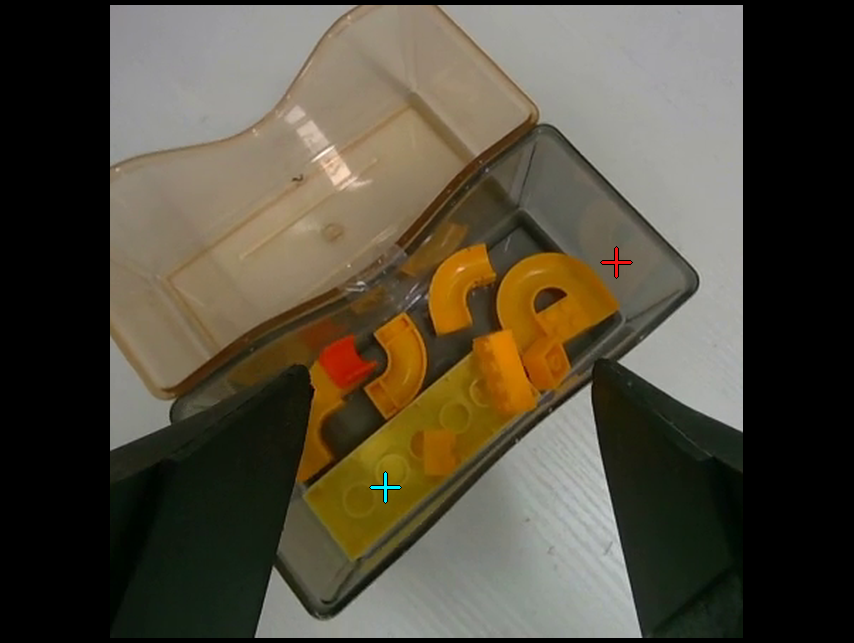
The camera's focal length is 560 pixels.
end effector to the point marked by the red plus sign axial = 7.2 centimetres
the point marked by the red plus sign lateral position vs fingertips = right: 6.3 centimetres
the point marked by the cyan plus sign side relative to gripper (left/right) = left
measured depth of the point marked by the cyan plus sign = 21.3 centimetres
